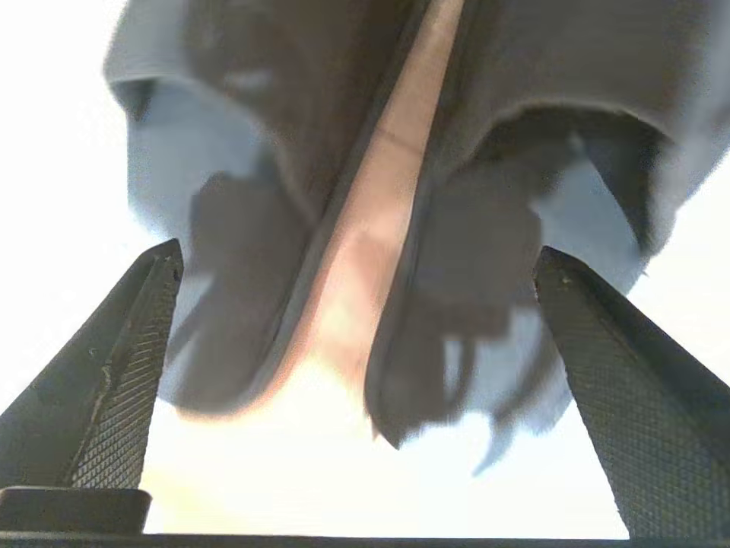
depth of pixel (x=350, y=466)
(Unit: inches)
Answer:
8.4 inches
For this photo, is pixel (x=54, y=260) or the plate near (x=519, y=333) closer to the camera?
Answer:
I can't answer that: there isn't a plate in the photo.
